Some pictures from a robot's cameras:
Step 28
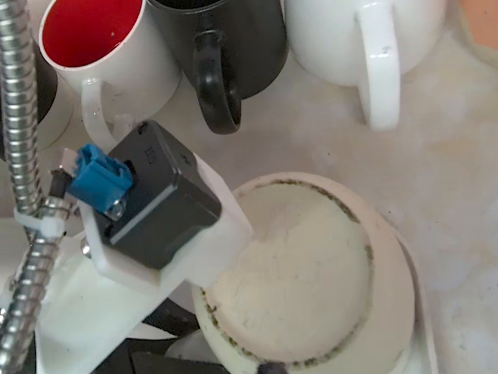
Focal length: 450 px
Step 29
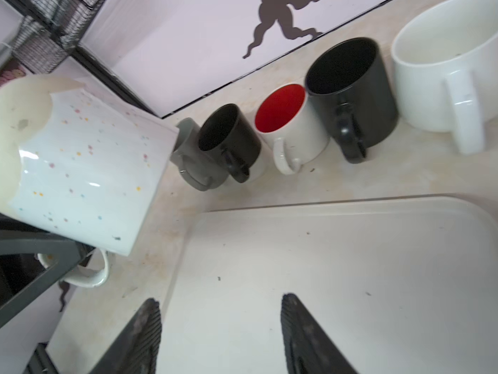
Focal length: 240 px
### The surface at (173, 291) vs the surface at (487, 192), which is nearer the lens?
surface at (487, 192)

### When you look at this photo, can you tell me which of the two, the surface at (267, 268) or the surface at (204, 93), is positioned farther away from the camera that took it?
surface at (204, 93)

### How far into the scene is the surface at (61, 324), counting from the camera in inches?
22.1

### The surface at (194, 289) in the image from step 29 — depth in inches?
14.4

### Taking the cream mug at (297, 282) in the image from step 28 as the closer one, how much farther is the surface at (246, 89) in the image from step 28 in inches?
5.1

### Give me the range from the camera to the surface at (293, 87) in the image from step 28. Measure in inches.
12.8

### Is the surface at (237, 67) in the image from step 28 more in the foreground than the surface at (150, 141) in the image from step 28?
No

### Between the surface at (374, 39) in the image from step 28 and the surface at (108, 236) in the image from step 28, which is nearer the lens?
surface at (108, 236) in the image from step 28

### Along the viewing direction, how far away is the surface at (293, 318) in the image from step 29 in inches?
3.4

